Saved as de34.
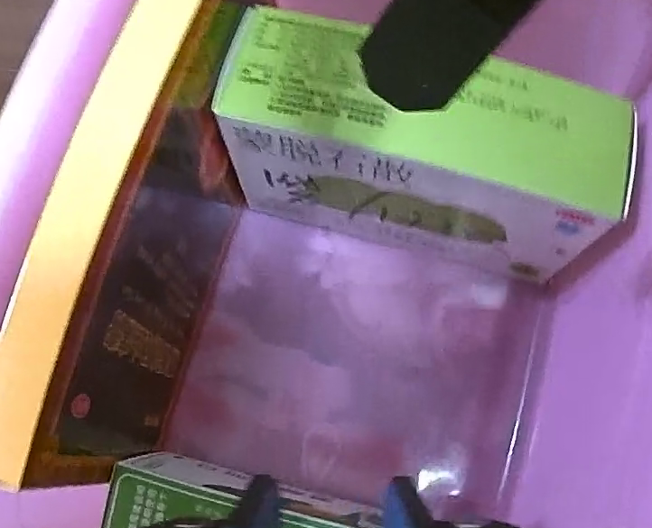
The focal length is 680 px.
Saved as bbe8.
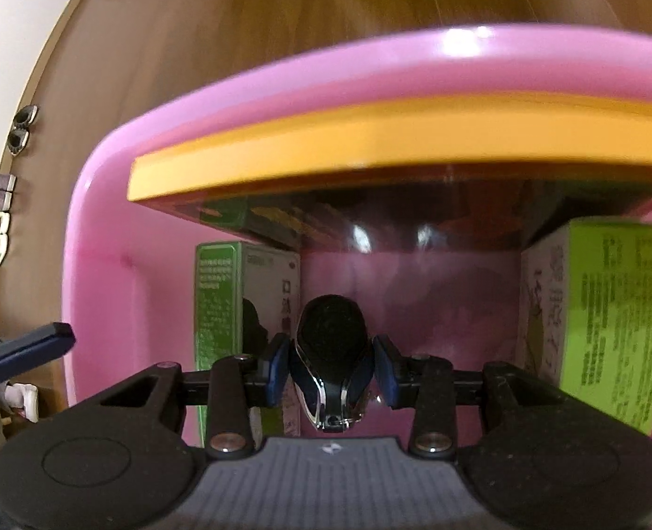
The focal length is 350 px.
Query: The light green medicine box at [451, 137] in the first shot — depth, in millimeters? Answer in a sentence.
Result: The z-distance from the camera to the light green medicine box at [451, 137] in the first shot is 182 mm.
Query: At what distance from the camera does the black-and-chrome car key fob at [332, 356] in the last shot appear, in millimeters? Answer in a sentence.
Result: The distance from the camera to the black-and-chrome car key fob at [332, 356] in the last shot is 131 mm.
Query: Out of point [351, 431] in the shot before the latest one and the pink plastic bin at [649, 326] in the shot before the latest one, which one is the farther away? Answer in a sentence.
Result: From the camera's viewpoint, the farther of point [351, 431] in the shot before the latest one and the pink plastic bin at [649, 326] in the shot before the latest one is point [351, 431] in the shot before the latest one.
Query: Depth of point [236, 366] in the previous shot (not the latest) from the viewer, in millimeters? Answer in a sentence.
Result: Point [236, 366] in the previous shot (not the latest) has a depth from the camera of 252 mm.
